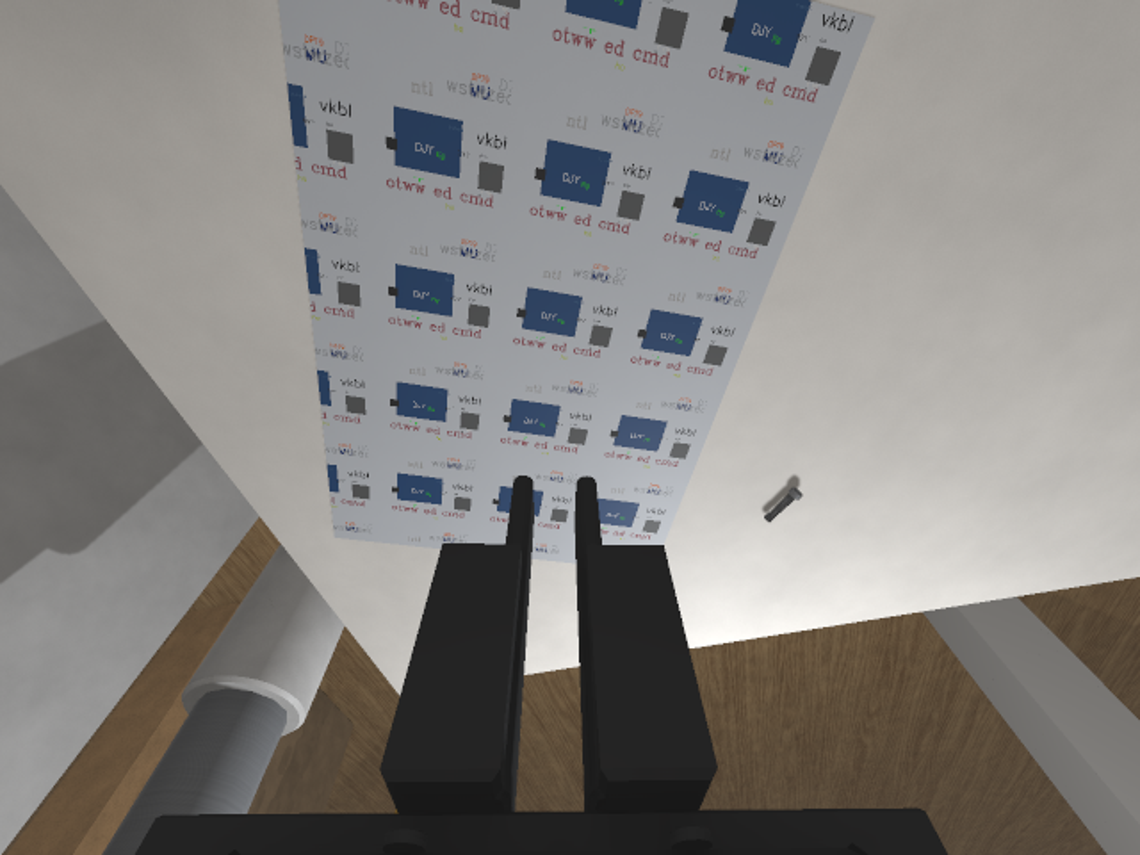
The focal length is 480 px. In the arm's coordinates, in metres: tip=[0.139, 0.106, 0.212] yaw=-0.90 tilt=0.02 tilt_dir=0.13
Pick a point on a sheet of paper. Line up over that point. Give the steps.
Sheet of paper: pixel (542, 243)
Where the gripper would land: (554, 327)
Offset right in the picture ≈ -0.006 m
Offset up in the picture ≈ 0.039 m
Picture right, in the arm's axes = (cos(yaw), sin(yaw)) = (cos(-0.90), sin(-0.90)) = (0.622, -0.783)
Picture up, in the arm's axes = (-sin(yaw), cos(yaw)) = (0.783, 0.622)
Move = offset right · picture right + offset up · picture up = -0.006 · (0.622, -0.783) + 0.039 · (0.783, 0.622) = (0.027, 0.029) m
Goal = tip + move = (0.139, 0.106) + (0.027, 0.029) = (0.166, 0.135) m
Length of the move = √(0.027² + 0.029²) = 0.040 m
Lined up already (within 0.02 m)? 0.040 ≥ 0.02, so no
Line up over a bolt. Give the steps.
Bolt: pixel (784, 504)
Where the gripper would land: (554, 327)
Offset right in the picture ≈ 0.142 m
Offset up in the picture ≈ -0.108 m
Picture right, in the arm's axes = (cos(yaw), sin(yaw)) = (cos(-0.90), sin(-0.90)) = (0.622, -0.783)
Picture up, in the arm's axes = (-sin(yaw), cos(yaw)) = (0.783, 0.622)
Move = offset right · picture right + offset up · picture up = 0.142 · (0.622, -0.783) + (-0.108) · (0.783, 0.622) = (0.004, -0.178) m
Goal = tip + move = (0.139, 0.106) + (0.004, -0.178) = (0.143, -0.072) m
Length of the move = √(0.004² + (-0.178)²) = 0.178 m
Lined up already (within 0.02 m)? 0.178 ≥ 0.02, so no
